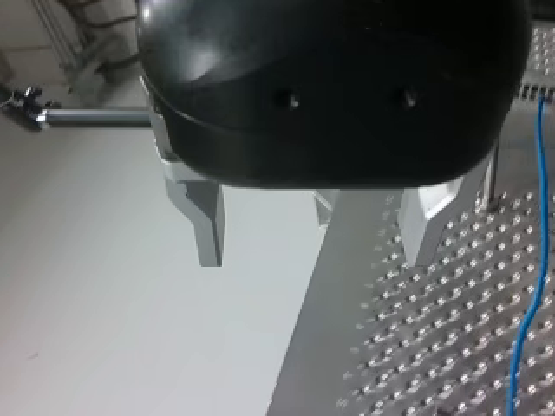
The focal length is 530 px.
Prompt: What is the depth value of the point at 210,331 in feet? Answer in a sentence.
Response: I'd say 4.4ft.

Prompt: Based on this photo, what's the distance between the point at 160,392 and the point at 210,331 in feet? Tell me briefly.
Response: 0.6ft or so.

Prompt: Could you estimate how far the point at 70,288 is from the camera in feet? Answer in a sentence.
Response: It's roughly 5.1ft from the lens.

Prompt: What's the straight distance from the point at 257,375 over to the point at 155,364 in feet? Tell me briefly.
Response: approx 0.9ft

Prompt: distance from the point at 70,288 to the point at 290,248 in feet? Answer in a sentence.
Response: The distance is about 2.2ft.

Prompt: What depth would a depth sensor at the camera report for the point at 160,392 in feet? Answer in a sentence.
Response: It's 4.1ft away.

